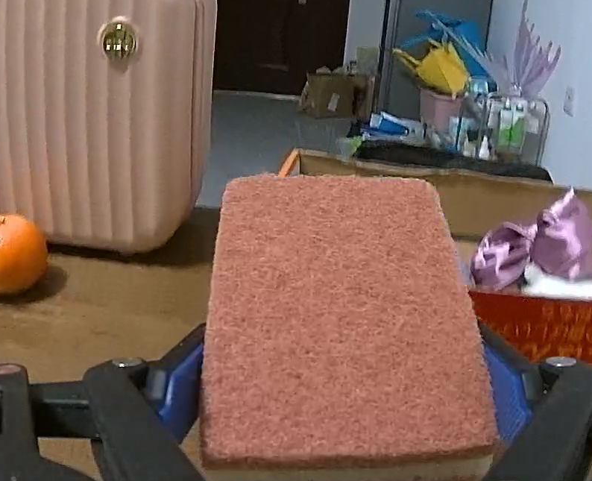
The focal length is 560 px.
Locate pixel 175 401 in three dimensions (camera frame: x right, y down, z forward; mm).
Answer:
(-25, 33, 110)

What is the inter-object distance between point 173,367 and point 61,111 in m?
0.333

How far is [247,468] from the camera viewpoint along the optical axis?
11.1 centimetres

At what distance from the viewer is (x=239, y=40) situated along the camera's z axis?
451.8cm

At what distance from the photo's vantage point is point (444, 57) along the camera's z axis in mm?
2426

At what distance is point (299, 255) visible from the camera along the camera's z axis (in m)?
0.150

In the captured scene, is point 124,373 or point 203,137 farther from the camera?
point 203,137

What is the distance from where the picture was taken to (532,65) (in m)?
2.008

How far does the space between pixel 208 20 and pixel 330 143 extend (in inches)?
121.90

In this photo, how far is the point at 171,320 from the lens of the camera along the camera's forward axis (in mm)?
378

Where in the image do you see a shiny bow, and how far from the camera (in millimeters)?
[544, 238], 370 millimeters

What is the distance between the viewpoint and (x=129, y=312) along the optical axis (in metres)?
0.383

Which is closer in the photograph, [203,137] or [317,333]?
[317,333]

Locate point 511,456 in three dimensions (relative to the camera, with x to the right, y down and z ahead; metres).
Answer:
(0.029, 0.031, 0.070)

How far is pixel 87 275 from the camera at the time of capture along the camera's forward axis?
0.421 metres

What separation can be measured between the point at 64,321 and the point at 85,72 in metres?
0.177

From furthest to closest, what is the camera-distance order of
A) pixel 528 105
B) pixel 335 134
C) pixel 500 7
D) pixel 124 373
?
pixel 335 134 > pixel 500 7 > pixel 528 105 > pixel 124 373

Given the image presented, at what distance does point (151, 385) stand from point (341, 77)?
13.664ft

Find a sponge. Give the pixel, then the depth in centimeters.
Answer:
(343, 320), 13.4 centimeters
